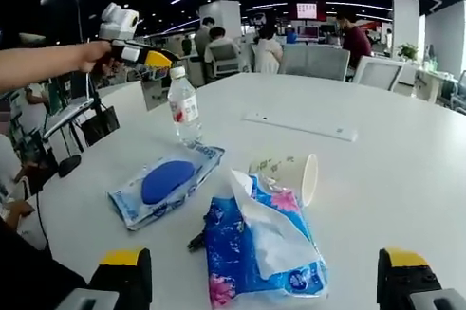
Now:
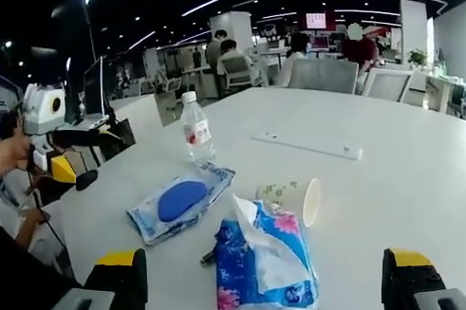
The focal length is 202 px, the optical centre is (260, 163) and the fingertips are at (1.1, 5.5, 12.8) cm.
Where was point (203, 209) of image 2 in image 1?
[190, 190]
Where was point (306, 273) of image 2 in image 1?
[313, 253]
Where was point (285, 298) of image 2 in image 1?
[289, 284]
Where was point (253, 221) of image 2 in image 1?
[250, 196]
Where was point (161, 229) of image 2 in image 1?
[145, 212]
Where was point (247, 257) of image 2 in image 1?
[243, 237]
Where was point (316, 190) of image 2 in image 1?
[314, 166]
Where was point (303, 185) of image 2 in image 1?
[301, 160]
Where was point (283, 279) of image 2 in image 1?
[287, 261]
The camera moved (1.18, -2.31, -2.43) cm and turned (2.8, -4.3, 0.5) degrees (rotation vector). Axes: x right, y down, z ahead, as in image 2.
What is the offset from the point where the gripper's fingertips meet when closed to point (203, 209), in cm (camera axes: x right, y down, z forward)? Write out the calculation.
In image 1: (190, 190)
Lens distortion: small
Corrected for the turn = (190, 190) rotated by (-2.8, 4.3, -0.5) degrees = (206, 200)
Parallax in y = 200 − 209 = -9 px, too small to triangulate
Depth ≈ 34.5 cm
Right of the camera ≈ -10.2 cm
Down from the camera ≈ 8.4 cm
Offset = (right, down, depth) − fingertips = (-10.2, 8.4, 34.5) − (1.1, 5.5, 12.8) = (-11.3, 2.9, 21.7) cm
Between the fingers? no
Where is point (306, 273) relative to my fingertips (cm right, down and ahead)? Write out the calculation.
In image 1: (313, 253)
Lens distortion: large, but it mostly cancels out here
Corrected for the turn = (313, 253) rotated by (-2.8, 4.3, -0.5) degrees = (332, 267)
Parallax in x = 332 − 306 = 26 px
Pixels from centre = 332 − 260 = 72 px
Depth = (focal length × move right − pixels from centre × move ahead) / parallax = (202 × 1.18 − 72 × (-2.43)) / 26 = (238.36 − (-174.96)) / 26 = 413.32 / 26 = 15.9 cm
Right of the camera ≈ 4.1 cm
Down from the camera ≈ 10.0 cm
Offset = (right, down, depth) − fingertips = (4.1, 10.0, 15.9) − (1.1, 5.5, 12.8) = (3.0, 4.5, 3.1) cm
Between the fingers? no
